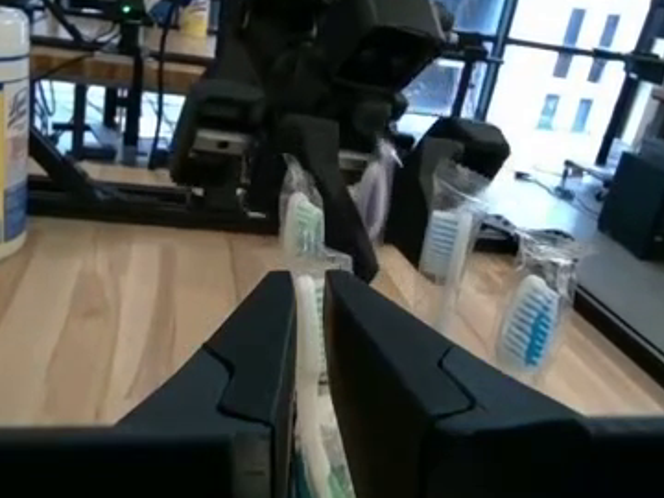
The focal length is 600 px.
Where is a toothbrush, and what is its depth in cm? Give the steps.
Position in the image: (530, 327)
Opposite edges: (503, 316), (554, 337)
Apparent size = √((554 - 503)² + (337 - 316)²) = 55 px
Actual size ≈ 1.7 cm
Distance from the camera = focal length × actual size / apparent size = 600 × 1.7 / 55 = 18.5 cm
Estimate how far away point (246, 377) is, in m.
0.07
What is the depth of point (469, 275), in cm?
64.2
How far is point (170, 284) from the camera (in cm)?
53.5
